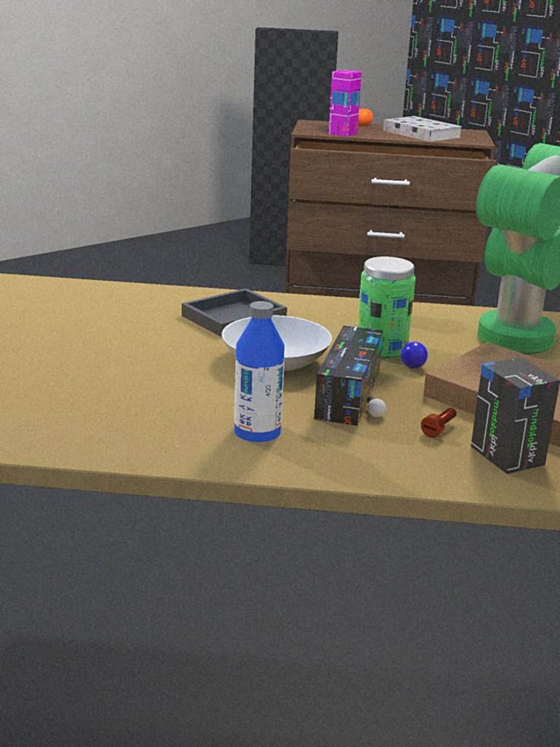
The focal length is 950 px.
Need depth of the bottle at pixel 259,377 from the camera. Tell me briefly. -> Roughly 124 cm from the viewpoint.
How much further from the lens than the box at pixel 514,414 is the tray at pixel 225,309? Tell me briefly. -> Around 53 cm, I think.
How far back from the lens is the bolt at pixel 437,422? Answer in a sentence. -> That's 129 cm.
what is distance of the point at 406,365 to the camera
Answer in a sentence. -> Its depth is about 151 cm.
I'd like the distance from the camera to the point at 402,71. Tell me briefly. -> 560 cm.
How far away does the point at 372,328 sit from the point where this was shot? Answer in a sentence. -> It's roughly 153 cm from the lens.
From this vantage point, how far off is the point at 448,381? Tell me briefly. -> Approximately 139 cm.
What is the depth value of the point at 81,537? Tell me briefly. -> 242 cm, roughly.
